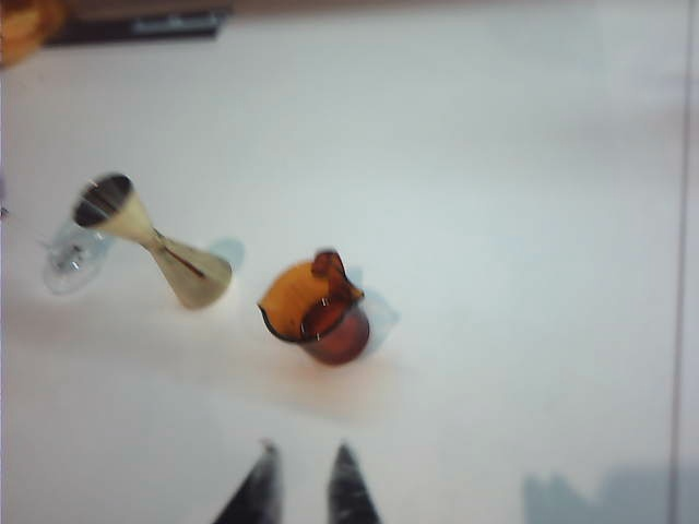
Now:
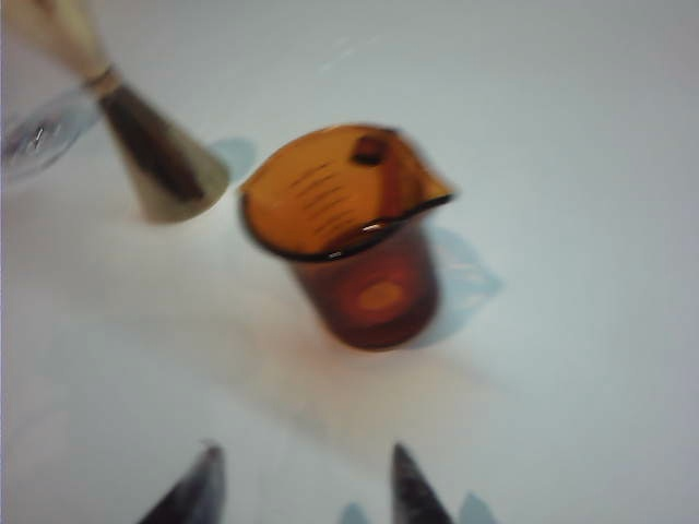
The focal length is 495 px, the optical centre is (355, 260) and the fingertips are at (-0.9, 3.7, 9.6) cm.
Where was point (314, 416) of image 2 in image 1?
[315, 407]
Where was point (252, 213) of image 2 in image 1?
[268, 317]
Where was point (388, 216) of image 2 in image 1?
[335, 292]
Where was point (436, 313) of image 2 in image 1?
[369, 339]
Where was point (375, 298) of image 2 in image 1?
[339, 346]
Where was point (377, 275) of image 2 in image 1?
[336, 335]
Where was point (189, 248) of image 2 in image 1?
[219, 322]
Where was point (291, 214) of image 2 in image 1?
[286, 309]
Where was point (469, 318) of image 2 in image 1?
[386, 337]
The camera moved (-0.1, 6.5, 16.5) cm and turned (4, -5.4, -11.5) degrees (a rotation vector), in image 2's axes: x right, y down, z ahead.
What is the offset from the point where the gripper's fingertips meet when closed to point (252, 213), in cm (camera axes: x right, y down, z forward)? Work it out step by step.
Match in image 1: (268, 317)
Lens distortion: small
With the camera's turn undone = (268, 317) rotated by (-4, 5.4, 11.5) degrees = (302, 337)
Parallax in y = 337 - 213 = 124 px
Pixels from centre = 337 - 260 = 77 px
Depth = (focal length * move down - pixels from centre * move ahead) / parallax = (495 * 6.5 - 77 * 16.5) / 124 = (3217.5 - 1270.5) / 124 = 1947 / 124 = 15.7 cm
Right of the camera = (x - centre x) * depth / focal length = (252 - 355) * 15.7 / 495 = -3.3 cm
Down from the camera = (y - centre y) * depth / focal length = (213 - 260) * 15.7 / 495 = -1.5 cm
Offset = (right, down, depth) - fingertips = (-3.3, -1.5, 15.7) - (-0.9, 3.7, 9.6) = (-2.4, -5.2, 6.1) cm
Would closing now pinch that exact spot? no
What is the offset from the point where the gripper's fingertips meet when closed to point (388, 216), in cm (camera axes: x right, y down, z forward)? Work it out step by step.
Match in image 1: (335, 292)
Lens distortion: small
With the camera's turn undone = (335, 292) rotated by (-4, 5.4, 11.5) degrees = (372, 327)
Parallax in y = 327 - 216 = 111 px
Pixels from centre = 327 - 260 = 67 px
Depth = (focal length * move down - pixels from centre * move ahead) / parallax = (495 * 6.5 - 67 * 16.5) / 111 = (3217.5 - 1105.5) / 111 = 2112 / 111 = 19.0 cm
Right of the camera = (x - centre x) * depth / focal length = (388 - 355) * 19.0 / 495 = 1.3 cm
Down from the camera = (y - centre y) * depth / focal length = (216 - 260) * 19.0 / 495 = -1.7 cm
Offset = (right, down, depth) - fingertips = (1.3, -1.7, 19.0) - (-0.9, 3.7, 9.6) = (2.2, -5.4, 9.4) cm
Would closing now pinch that exact spot? no
